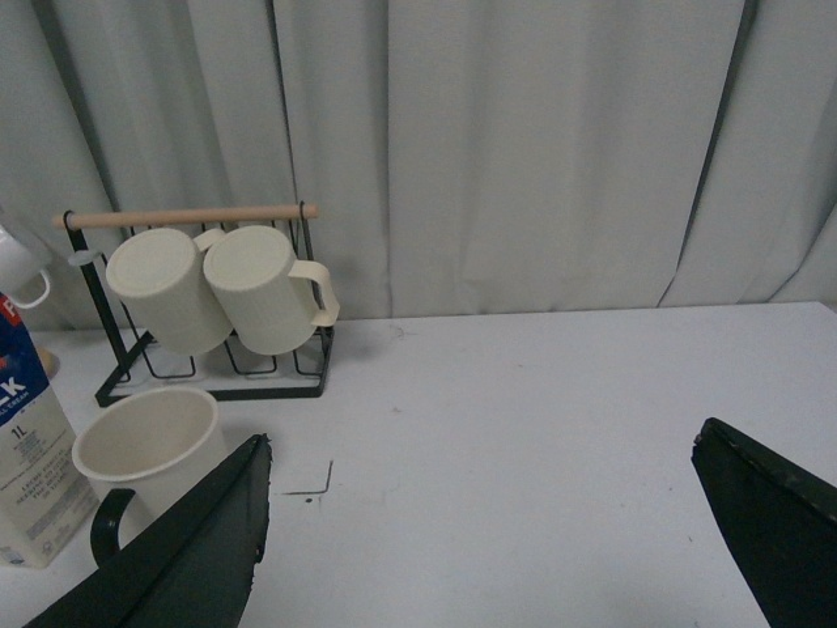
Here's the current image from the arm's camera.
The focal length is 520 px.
**Question:** Is the 6.7 cm finger gap too small to fit the cup?
1. Yes
2. No
**Answer:** 1. Yes

**Question:** Up or down in the image: which way must the cup move to reach the white mug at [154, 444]?
1. down
2. up
**Answer:** 1. down

**Question:** Keeping the camera still, which direction would the cup have to move to be centred left-to-right in the image? Pick left or right.
1. left
2. right
**Answer:** 2. right

